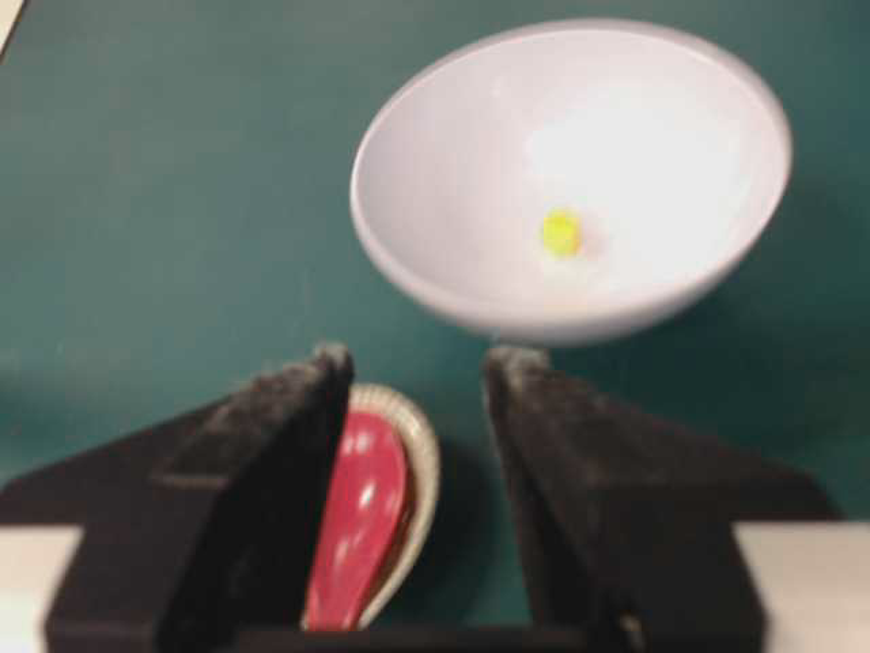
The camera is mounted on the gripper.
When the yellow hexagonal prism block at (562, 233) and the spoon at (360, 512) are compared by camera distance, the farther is the yellow hexagonal prism block.
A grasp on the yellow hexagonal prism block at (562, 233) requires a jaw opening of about 1.6 centimeters.
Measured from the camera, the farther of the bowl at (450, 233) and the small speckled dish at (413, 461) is the bowl.
